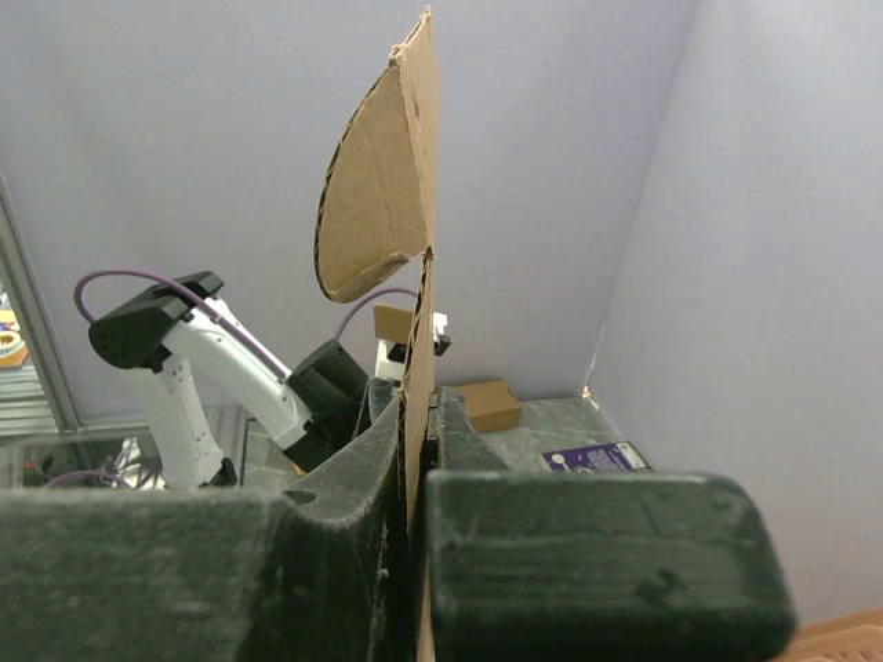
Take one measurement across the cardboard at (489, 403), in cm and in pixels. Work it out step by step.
Physical size ≈ 10.0 cm
Opposite edges: (486, 383), (494, 430)
Size in the image = √((494 - 486)² + (430 - 383)²) = 48 px
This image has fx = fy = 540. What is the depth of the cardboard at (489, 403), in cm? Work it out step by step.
Distance = focal length × physical size / size in the image = 540 × 10.0 / 48 = 112.5 cm
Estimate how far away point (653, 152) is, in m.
0.966
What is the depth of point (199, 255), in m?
0.872
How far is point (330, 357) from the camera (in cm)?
55.9
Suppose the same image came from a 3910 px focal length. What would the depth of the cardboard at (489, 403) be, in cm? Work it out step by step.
Distance = focal length × physical size / size in the image = 3910 × 10.0 / 48 = 814.6 cm
